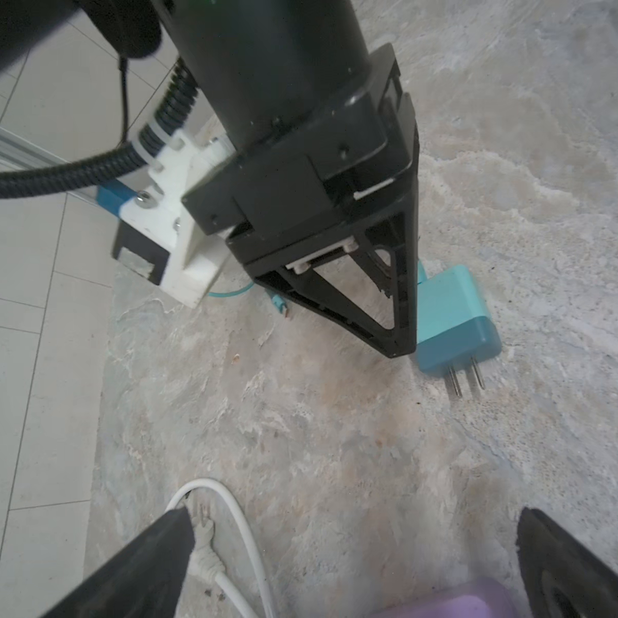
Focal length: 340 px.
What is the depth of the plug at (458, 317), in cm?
17.6
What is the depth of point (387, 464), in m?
0.21
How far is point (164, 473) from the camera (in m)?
0.35
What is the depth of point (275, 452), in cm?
26.6
